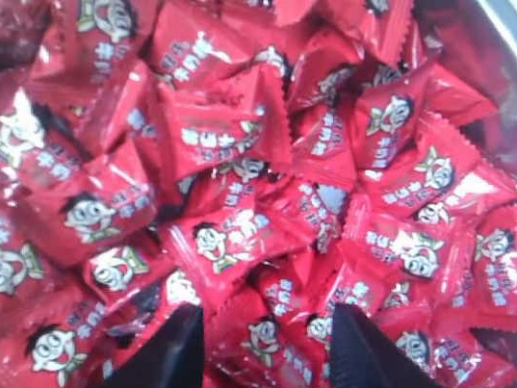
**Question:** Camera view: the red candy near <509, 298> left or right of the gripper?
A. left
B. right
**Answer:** B

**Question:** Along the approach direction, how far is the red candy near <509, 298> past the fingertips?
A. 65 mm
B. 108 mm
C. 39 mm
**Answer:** C

